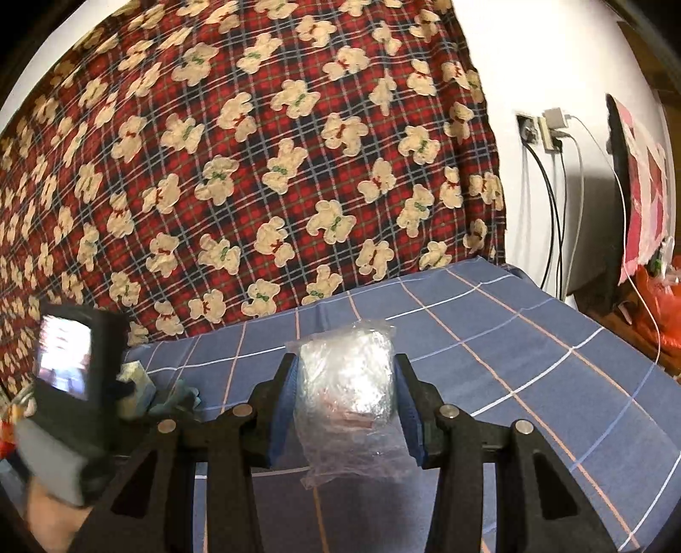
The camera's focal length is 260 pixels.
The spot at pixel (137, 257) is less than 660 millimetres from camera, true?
yep
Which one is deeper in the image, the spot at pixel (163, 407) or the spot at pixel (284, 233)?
the spot at pixel (284, 233)
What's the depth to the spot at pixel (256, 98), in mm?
around 296 millimetres
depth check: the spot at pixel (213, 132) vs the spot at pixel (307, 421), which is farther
the spot at pixel (213, 132)
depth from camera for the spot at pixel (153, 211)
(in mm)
around 315 millimetres
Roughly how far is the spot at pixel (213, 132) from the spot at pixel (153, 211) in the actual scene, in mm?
around 153 millimetres
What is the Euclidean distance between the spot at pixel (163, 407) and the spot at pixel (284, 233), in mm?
around 301 millimetres
